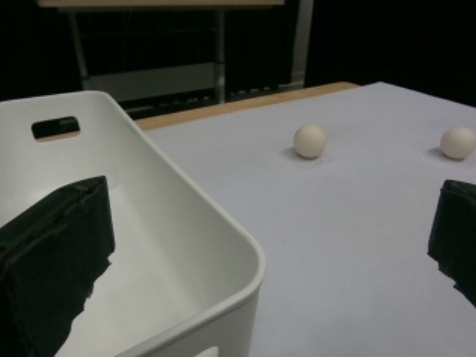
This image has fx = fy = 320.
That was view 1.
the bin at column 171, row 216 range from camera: 20.9 cm
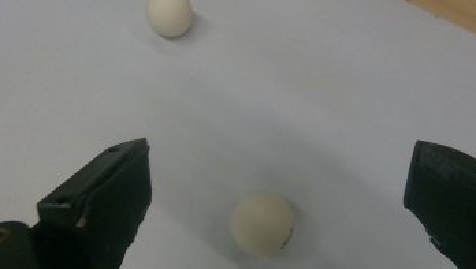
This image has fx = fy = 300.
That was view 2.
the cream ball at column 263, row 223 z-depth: 17.2 cm
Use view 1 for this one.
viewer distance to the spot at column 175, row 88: 201.9 cm
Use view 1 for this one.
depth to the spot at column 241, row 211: 31.1 cm
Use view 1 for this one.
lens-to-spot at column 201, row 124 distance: 50.1 cm
